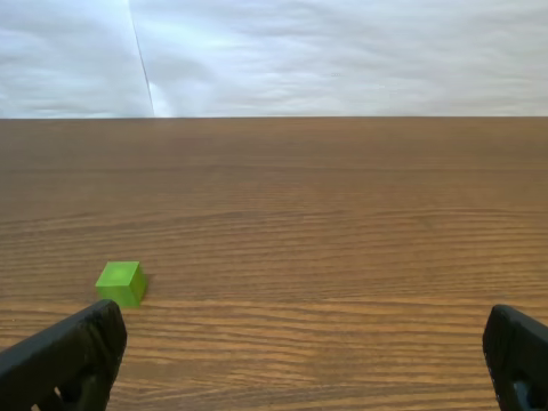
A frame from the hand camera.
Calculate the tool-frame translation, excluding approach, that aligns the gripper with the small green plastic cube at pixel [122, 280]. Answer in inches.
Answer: Shift 5.6 inches left and 4.4 inches down.
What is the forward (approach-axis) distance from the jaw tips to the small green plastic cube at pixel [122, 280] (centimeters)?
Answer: About 15.3 centimeters, forward only.
